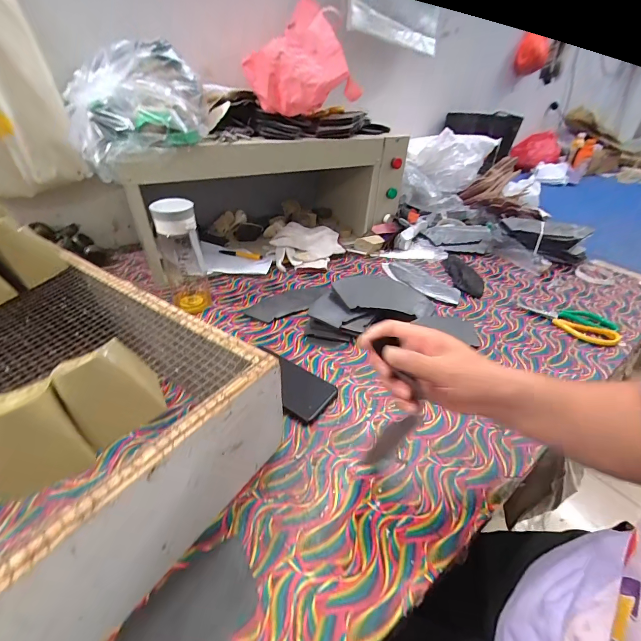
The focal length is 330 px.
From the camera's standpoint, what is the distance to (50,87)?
63.5cm

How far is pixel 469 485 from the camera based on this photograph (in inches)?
15.21

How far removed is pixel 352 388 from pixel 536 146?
6.865 feet

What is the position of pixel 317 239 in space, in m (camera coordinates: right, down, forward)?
(-0.008, -0.215, 0.865)

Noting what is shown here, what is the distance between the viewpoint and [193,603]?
29.6 centimetres

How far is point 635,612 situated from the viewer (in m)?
0.202

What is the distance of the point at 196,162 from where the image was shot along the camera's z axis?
0.621 metres

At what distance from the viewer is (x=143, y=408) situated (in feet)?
0.862

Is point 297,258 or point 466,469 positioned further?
point 297,258

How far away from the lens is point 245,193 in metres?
0.948

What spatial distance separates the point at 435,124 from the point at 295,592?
7.927ft

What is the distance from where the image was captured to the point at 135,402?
0.260 meters

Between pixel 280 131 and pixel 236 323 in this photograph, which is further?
pixel 280 131

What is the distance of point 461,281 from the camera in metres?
0.801

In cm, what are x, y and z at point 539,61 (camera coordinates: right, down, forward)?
(108.6, -128.1, 161.5)

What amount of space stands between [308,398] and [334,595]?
260mm

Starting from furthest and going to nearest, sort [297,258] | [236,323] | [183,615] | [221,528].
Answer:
[297,258], [236,323], [221,528], [183,615]

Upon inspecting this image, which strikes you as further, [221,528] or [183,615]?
[221,528]

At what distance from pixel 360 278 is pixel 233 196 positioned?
525mm

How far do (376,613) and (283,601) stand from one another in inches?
3.28

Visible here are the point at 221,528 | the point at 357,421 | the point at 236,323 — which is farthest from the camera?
the point at 236,323

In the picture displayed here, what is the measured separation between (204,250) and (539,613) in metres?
0.854

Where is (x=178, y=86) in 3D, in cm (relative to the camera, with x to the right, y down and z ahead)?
(-27.3, -45.0, 62.9)
